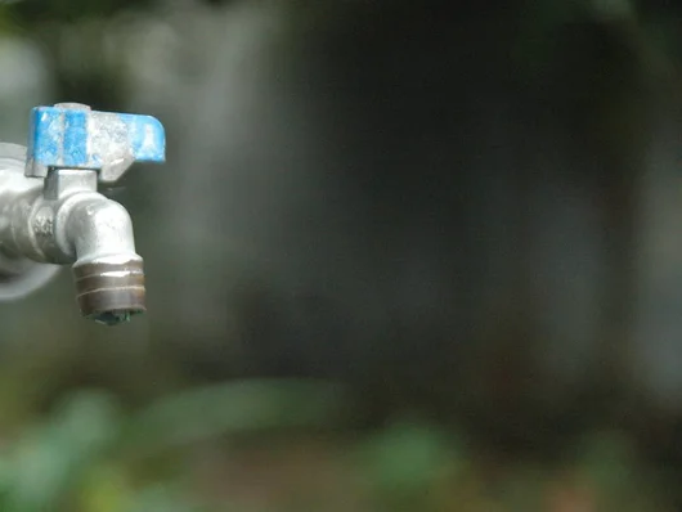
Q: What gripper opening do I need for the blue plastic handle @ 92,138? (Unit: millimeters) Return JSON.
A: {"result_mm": 22}
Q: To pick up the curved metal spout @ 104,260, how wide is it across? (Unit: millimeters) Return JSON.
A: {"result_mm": 23}
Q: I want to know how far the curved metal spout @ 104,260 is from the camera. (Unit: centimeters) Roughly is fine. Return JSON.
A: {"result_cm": 50}
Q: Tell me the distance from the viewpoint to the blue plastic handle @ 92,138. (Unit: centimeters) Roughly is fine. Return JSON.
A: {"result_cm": 53}
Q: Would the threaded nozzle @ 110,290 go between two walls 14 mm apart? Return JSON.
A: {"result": false}
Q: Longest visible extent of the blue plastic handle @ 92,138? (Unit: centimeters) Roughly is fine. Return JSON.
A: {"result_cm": 5}
